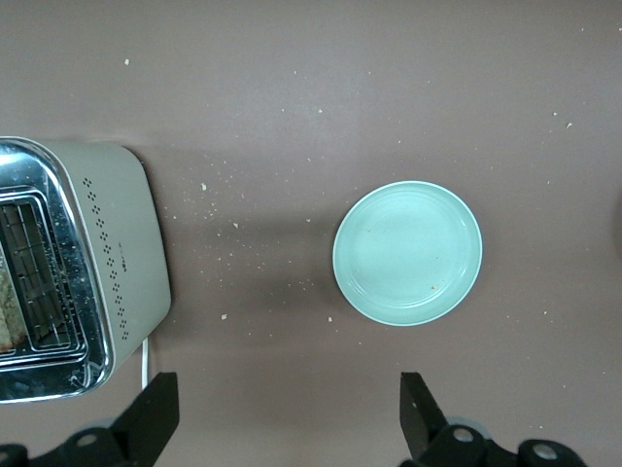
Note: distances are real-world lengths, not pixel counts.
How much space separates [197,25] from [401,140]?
29.0 centimetres

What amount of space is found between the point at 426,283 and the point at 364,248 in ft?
0.332

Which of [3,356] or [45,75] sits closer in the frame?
[3,356]

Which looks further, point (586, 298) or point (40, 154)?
point (586, 298)

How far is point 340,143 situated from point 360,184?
59mm

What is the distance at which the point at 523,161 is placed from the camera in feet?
1.627

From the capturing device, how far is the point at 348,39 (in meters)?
0.462

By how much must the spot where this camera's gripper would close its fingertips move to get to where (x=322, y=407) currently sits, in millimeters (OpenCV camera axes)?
(22, 196, 408)

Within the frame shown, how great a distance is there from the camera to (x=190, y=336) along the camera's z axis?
0.544 m

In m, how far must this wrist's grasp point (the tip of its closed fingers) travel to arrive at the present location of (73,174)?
0.291

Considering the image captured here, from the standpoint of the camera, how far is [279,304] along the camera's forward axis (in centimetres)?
53.5

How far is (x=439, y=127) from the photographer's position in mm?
486

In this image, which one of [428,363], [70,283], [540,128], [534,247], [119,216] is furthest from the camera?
[428,363]

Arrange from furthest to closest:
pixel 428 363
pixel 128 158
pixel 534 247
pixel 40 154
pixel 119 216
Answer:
1. pixel 428 363
2. pixel 534 247
3. pixel 128 158
4. pixel 119 216
5. pixel 40 154

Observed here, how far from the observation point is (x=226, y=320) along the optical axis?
0.539 metres

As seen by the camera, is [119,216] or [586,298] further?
[586,298]

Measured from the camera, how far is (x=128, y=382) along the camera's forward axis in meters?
0.559

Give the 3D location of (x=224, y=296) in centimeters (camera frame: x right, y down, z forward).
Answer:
(-12.6, 8.2, 53.1)

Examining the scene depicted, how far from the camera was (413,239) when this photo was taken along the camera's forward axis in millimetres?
511

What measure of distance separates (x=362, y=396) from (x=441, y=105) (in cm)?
42.9

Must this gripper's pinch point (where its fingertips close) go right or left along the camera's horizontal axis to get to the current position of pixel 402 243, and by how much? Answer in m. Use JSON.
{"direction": "right", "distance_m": 0.131}

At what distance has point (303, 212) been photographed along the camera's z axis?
50.7 cm

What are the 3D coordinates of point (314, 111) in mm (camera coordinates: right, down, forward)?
(0, -161, 480)

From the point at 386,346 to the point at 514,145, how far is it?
32.8cm

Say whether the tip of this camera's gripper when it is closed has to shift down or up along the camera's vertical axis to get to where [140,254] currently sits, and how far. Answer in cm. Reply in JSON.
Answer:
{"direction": "up", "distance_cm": 4.3}

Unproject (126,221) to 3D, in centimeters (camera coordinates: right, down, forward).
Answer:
(-20.5, -1.8, 41.1)

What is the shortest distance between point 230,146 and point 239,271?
170 mm
